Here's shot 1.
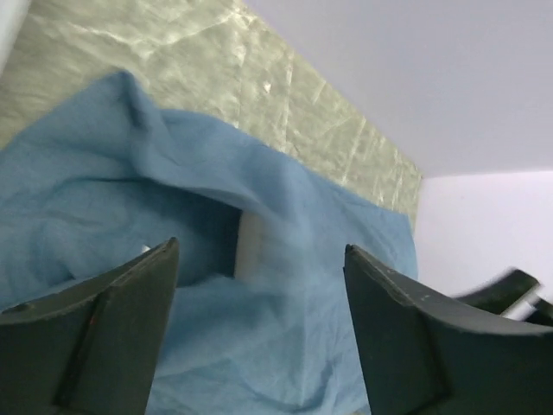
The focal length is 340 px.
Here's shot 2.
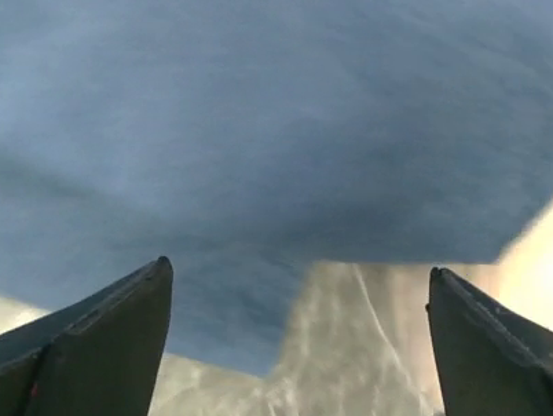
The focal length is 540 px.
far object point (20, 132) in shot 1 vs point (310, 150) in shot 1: point (310, 150) in shot 1
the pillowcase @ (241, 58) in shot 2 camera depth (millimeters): 299
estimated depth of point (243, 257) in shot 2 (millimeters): 311
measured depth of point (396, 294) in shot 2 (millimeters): 339
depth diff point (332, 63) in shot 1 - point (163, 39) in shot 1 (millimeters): 184
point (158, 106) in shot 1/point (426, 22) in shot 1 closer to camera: point (158, 106) in shot 1
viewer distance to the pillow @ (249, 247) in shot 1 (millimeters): 412
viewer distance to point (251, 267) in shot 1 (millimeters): 405
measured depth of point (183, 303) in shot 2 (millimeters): 304
